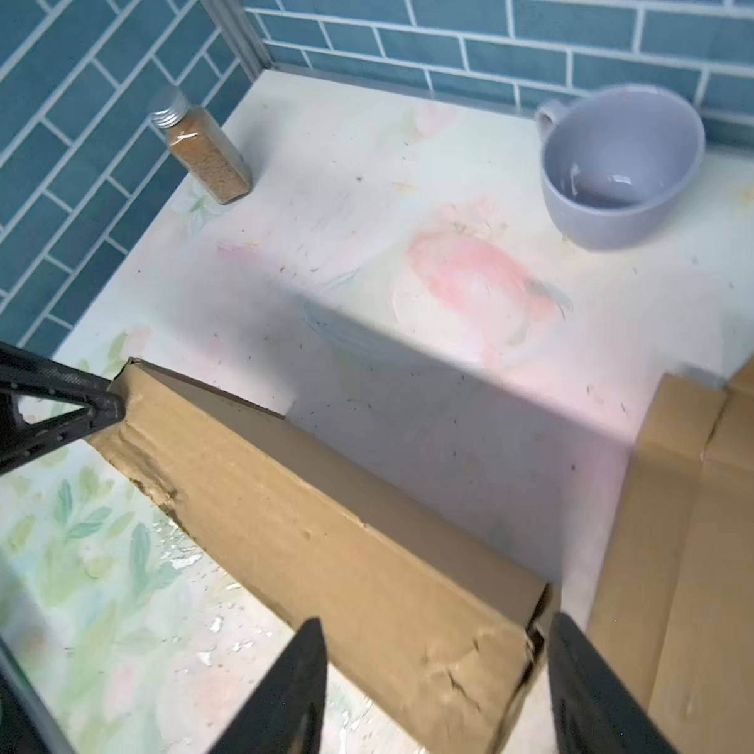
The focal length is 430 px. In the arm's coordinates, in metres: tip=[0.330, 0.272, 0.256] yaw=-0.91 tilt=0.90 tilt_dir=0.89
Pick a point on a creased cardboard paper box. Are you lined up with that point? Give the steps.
Creased cardboard paper box: at (435, 614)
Going straight down, the gripper lands at: (484, 615)
Offset right in the image ≈ -0.020 m
Offset up in the image ≈ 0.000 m
Image right, in the arm's axes = (cos(yaw), sin(yaw)) = (cos(-0.91), sin(-0.91)) = (0.614, -0.790)
Image up, in the arm's axes = (-sin(yaw), cos(yaw)) = (0.790, 0.614)
Move = offset right * image right + offset up * image up = -0.020 * (0.614, -0.790) + 0.000 * (0.790, 0.614) = (-0.012, 0.016) m
Target = tip + move = (0.330, 0.272) + (-0.012, 0.016) = (0.318, 0.288) m
Length of the move = sqrt((-0.012)^2 + 0.016^2) = 0.02000 m
Lined up (within 0.02 m)? 0.02000 >= 0.02, so no
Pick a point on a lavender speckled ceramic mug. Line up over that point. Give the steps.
Lavender speckled ceramic mug: at (623, 145)
Going straight down, the gripper lands at: (484, 615)
Offset right in the image ≈ 0.123 m
Offset up in the image ≈ 0.341 m
Image right, in the arm's axes = (cos(yaw), sin(yaw)) = (cos(-0.91), sin(-0.91)) = (0.614, -0.790)
Image up, in the arm's axes = (-sin(yaw), cos(yaw)) = (0.790, 0.614)
Move = offset right * image right + offset up * image up = 0.123 * (0.614, -0.790) + 0.341 * (0.790, 0.614) = (0.345, 0.112) m
Target = tip + move = (0.330, 0.272) + (0.345, 0.112) = (0.675, 0.384) m
Length of the move = sqrt(0.345^2 + 0.112^2) = 0.363 m
Lined up before moving (within 0.02 m)? 0.363 >= 0.02, so no
